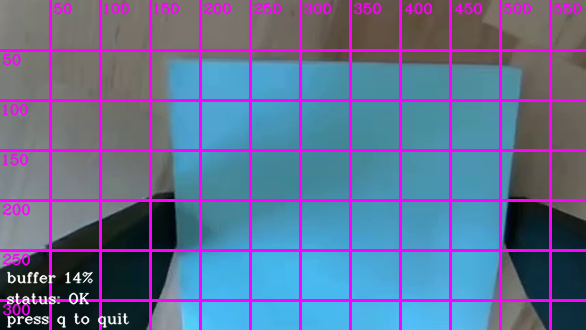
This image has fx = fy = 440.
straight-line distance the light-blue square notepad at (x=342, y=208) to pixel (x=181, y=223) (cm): 3.6
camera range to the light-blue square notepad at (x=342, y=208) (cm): 9.8
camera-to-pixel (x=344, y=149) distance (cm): 9.4
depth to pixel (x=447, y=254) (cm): 10.0
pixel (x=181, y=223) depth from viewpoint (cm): 10.1
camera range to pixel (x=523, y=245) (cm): 9.9
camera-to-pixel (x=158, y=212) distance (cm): 9.7
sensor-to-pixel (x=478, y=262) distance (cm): 10.1
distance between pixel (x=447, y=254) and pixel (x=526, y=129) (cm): 3.4
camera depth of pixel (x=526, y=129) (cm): 9.9
